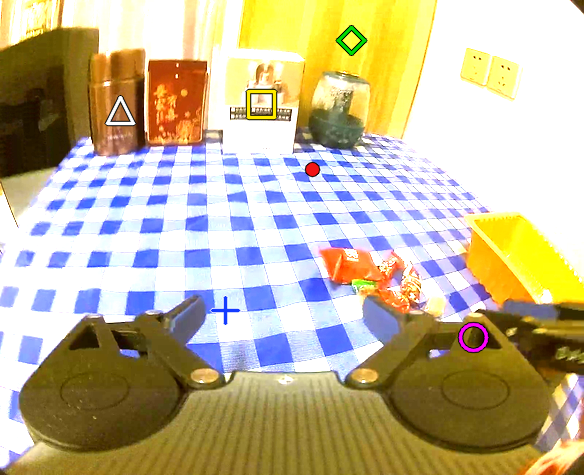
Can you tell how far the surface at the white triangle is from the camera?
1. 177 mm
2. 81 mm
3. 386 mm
3
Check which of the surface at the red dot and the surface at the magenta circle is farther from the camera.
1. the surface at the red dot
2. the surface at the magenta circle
1
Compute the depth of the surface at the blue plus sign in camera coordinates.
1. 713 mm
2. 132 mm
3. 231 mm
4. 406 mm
3
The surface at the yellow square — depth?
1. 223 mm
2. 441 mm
2
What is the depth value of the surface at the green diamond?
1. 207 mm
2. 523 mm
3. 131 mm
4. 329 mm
2
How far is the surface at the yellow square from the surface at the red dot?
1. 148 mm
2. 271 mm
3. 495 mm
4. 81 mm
1
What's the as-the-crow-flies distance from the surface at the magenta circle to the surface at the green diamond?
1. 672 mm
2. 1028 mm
1
